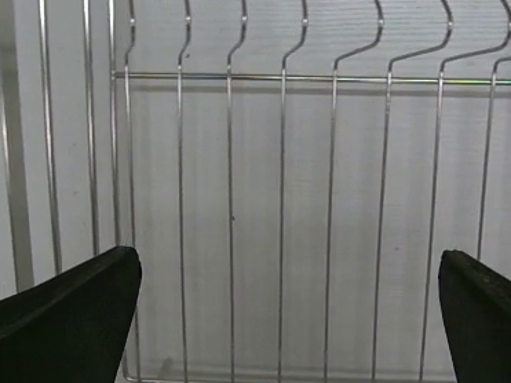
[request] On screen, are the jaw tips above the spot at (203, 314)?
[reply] Yes.
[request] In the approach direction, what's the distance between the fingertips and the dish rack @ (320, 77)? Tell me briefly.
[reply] 18.6 centimetres.
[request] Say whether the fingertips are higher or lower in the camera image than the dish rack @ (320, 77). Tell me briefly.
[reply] The fingertips are lower in the camera image.
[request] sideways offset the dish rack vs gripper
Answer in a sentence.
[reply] It comes to 1.3 centimetres right.
